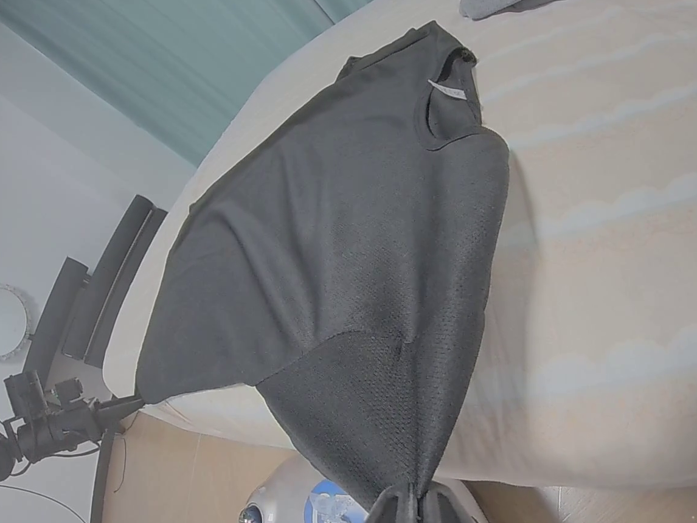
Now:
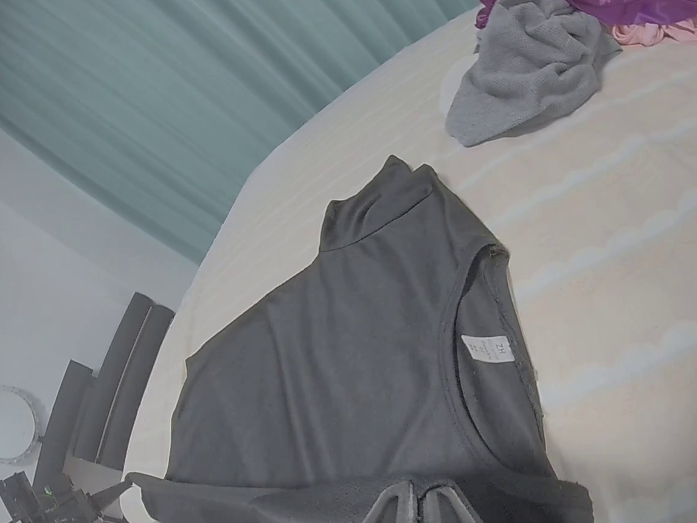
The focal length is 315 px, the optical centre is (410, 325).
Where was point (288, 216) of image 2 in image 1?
[302, 90]
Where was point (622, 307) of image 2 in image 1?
[582, 92]
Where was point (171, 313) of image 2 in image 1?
[166, 213]
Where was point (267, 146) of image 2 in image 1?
[285, 52]
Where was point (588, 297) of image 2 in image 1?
[555, 88]
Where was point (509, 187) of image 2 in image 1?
[505, 38]
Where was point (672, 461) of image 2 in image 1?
[621, 175]
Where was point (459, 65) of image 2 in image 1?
out of view
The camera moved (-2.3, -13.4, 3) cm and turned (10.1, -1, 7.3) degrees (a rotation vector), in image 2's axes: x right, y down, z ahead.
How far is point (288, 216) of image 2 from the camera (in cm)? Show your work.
In image 1: (302, 90)
Lens distortion: too large to triangulate
Depth: about 58.8 cm
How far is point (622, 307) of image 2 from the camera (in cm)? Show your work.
In image 1: (582, 92)
Lens distortion: too large to triangulate
Depth: about 16.8 cm
